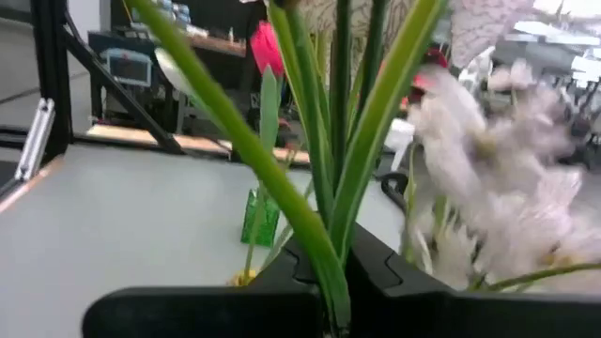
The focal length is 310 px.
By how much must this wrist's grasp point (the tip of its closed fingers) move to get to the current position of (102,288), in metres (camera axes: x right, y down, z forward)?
(-0.240, 0.117, 0.235)

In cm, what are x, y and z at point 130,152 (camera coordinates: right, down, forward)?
(-37.1, -3.8, 64.8)

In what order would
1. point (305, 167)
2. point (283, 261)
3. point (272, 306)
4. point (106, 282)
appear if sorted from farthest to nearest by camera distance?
point (305, 167)
point (106, 282)
point (283, 261)
point (272, 306)

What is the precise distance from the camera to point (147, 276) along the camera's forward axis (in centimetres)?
37.3

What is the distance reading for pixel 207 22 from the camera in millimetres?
2922

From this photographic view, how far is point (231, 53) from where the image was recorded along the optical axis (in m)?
2.537

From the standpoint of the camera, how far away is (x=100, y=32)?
221.6cm

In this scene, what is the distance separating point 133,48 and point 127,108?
205.5cm

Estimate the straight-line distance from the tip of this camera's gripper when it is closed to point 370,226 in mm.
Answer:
514

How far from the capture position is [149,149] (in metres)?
0.673

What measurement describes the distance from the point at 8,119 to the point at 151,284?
3085 mm

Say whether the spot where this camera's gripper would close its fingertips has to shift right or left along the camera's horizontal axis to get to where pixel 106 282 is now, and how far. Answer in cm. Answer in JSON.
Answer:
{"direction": "left", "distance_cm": 24.1}

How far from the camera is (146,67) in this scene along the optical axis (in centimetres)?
228.2

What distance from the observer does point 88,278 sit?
0.351 metres

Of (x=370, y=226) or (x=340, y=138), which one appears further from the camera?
(x=370, y=226)

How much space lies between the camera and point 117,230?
43.3 centimetres

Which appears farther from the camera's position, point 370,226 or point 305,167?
point 305,167

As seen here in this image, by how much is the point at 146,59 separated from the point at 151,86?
0.260 metres

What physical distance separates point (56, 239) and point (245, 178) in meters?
0.344

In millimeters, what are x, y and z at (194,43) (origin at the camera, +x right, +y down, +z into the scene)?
(-851, -1004, 2383)

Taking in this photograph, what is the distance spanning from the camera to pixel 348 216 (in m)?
0.073

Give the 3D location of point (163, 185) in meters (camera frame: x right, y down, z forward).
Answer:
(-0.260, 0.028, 0.567)

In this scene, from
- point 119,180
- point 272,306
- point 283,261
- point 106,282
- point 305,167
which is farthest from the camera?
point 305,167

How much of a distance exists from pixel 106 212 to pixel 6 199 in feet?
0.456

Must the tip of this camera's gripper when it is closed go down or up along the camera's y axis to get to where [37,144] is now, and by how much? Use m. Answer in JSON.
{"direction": "up", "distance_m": 0.065}

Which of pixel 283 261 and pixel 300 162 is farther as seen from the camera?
pixel 300 162

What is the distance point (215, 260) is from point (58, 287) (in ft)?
0.574
